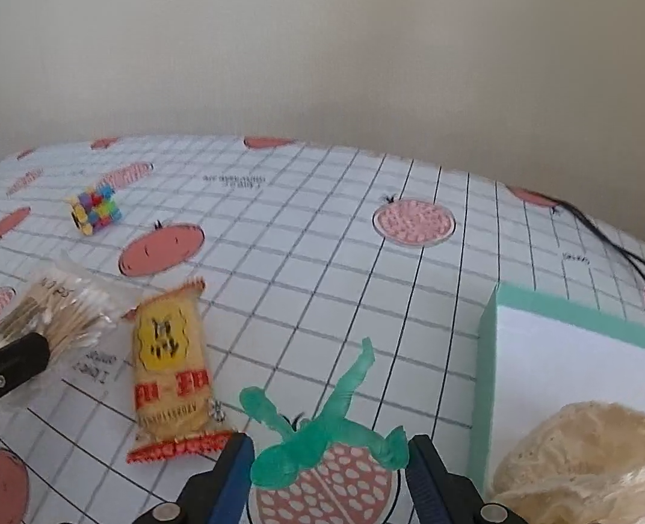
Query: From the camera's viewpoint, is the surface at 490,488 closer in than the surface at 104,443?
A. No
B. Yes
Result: B
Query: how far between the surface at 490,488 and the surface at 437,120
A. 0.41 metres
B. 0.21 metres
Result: A
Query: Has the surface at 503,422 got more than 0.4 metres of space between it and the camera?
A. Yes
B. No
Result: B
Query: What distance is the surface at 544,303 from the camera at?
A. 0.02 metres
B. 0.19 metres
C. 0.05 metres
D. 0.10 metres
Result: B
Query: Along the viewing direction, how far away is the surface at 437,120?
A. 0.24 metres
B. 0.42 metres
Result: B
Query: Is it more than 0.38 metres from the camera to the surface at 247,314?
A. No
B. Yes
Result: A
